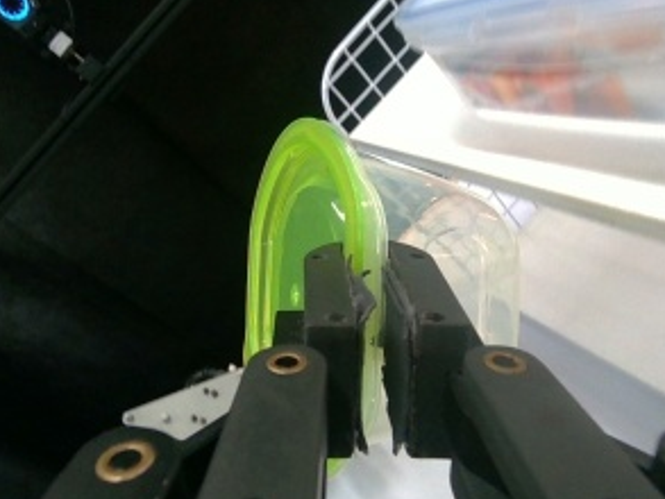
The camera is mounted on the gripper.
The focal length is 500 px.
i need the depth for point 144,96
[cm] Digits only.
113
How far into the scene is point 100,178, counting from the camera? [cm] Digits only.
115
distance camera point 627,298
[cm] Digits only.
35
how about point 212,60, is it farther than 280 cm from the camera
No.
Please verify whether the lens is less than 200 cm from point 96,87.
Yes.
